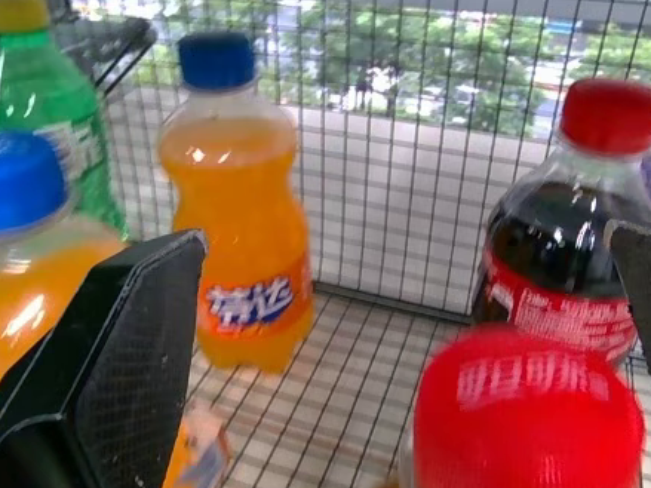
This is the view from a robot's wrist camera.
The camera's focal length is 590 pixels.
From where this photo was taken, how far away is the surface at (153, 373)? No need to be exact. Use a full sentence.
From the viewpoint of this photo, the surface at (153, 373) is 3 in away.
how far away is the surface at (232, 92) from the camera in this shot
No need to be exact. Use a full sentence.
The surface at (232, 92) has a depth from the camera of 10 in.
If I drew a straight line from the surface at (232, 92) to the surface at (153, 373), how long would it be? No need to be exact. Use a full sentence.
The surface at (232, 92) and the surface at (153, 373) sit about 8 in from each other.
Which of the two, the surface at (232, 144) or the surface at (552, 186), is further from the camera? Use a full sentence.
Comparing the surface at (232, 144) with the surface at (552, 186), the object at greater depth is the surface at (232, 144).
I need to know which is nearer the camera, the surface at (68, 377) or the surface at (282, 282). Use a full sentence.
Looking at the surface at (68, 377) and the surface at (282, 282), what sits nearer the lens is the surface at (68, 377).
